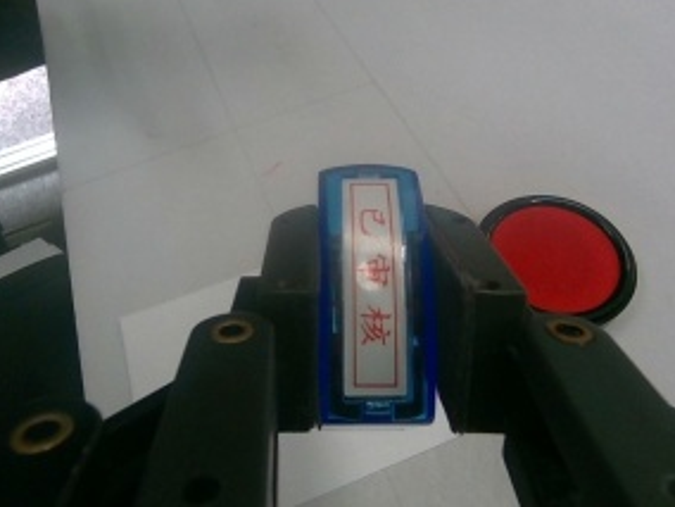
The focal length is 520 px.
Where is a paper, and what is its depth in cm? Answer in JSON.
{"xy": [39, 251], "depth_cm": 33.4}
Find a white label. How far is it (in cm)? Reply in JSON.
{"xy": [374, 239], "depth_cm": 9.3}
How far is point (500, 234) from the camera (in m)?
0.239
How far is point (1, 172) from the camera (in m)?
1.330
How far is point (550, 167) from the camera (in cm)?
27.3
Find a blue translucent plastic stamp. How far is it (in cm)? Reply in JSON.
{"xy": [376, 327], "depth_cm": 8.8}
